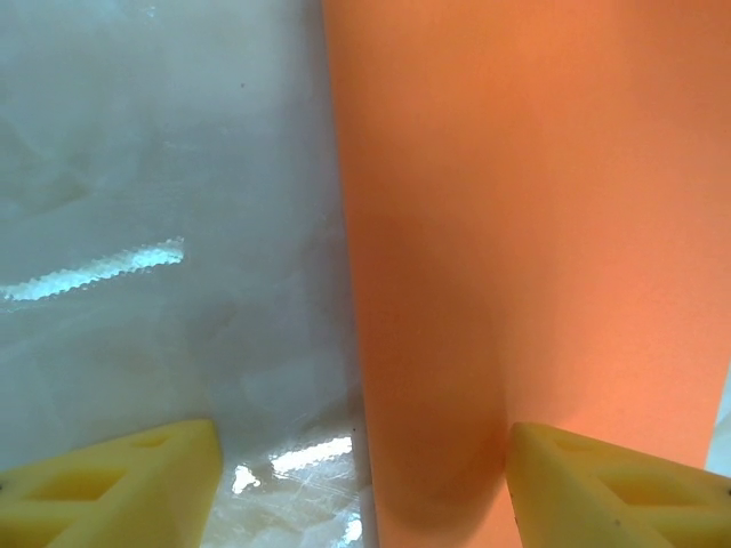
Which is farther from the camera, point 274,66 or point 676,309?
point 676,309

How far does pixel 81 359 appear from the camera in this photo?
0.084 metres

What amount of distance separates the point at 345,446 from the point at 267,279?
42 millimetres

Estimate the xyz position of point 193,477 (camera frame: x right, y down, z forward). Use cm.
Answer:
(-3.0, 3.7, 8.2)

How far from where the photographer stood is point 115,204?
0.080 m

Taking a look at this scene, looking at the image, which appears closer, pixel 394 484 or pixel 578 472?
pixel 578 472

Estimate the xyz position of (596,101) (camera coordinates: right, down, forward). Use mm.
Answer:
(51, -38, 95)

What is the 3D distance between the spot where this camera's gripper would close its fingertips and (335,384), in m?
0.013

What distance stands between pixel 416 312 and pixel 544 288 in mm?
31

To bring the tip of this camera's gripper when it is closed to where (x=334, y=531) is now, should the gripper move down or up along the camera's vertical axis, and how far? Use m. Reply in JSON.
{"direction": "down", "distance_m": 0.025}

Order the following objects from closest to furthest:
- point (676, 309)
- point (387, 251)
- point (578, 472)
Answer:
1. point (578, 472)
2. point (387, 251)
3. point (676, 309)

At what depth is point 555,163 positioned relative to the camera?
0.096 meters

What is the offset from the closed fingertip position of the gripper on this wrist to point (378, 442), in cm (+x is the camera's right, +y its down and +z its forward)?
(0.4, 0.2, 0.6)

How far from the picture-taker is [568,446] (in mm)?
79

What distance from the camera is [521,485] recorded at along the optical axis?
3.36 inches

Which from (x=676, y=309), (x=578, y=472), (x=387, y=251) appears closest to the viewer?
(x=578, y=472)

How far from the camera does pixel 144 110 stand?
0.078 metres

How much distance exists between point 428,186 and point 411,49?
0.084ft

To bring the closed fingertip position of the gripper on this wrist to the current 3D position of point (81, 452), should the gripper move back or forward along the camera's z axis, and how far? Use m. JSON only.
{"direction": "back", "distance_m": 0.020}

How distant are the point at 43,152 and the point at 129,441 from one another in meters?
0.052

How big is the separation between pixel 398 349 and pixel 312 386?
0.020m

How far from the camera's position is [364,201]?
89mm

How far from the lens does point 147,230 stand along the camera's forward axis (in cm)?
8.2

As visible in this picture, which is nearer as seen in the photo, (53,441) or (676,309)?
(53,441)

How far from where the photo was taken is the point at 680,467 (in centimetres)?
7.0

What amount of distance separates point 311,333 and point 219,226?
0.028 metres

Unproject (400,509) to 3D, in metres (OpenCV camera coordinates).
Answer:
(0.010, 0.054, 0.105)
